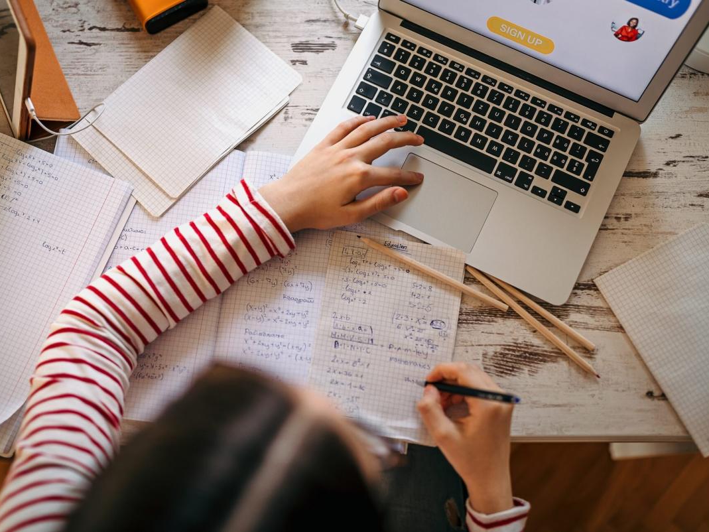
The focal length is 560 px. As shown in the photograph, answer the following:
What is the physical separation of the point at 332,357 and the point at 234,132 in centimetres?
34

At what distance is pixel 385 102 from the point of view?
31.1 inches

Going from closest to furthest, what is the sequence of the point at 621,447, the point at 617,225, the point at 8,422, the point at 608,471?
the point at 8,422 → the point at 617,225 → the point at 621,447 → the point at 608,471

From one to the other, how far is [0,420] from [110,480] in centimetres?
29

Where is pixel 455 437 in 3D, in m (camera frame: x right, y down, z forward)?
(0.12, 0.21, 0.67)

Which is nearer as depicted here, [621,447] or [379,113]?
[379,113]

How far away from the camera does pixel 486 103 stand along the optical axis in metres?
0.78

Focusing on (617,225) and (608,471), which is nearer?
(617,225)

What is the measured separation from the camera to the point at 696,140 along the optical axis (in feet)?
2.67

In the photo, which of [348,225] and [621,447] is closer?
[348,225]

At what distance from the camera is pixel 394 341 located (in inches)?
28.2

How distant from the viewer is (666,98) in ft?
2.73

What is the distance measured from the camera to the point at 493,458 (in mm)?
684

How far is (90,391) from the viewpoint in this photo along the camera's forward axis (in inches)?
24.7

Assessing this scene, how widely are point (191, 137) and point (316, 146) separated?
0.58 ft

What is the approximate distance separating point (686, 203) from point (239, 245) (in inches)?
24.2

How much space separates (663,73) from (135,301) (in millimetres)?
698

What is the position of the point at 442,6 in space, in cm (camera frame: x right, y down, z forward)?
(12, -36, 77)

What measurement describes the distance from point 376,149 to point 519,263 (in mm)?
240

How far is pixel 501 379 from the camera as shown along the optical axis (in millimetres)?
716

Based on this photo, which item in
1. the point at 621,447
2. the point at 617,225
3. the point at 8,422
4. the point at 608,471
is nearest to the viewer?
the point at 8,422

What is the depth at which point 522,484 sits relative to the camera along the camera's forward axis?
1.24 meters

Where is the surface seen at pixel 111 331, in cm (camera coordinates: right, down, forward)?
(-29, 8, 66)
